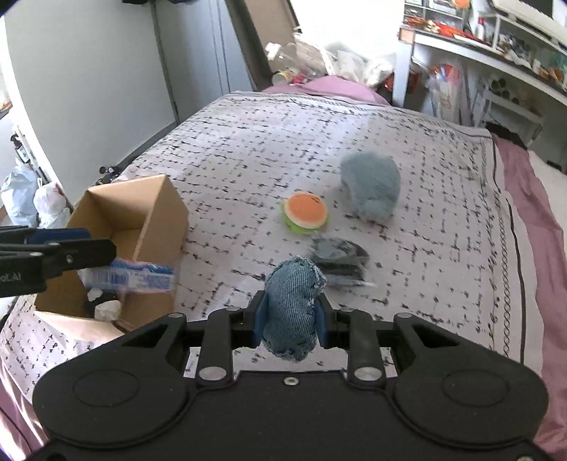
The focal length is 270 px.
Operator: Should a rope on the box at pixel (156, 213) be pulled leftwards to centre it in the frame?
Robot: No
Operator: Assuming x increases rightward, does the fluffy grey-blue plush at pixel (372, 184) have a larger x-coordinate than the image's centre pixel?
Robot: Yes
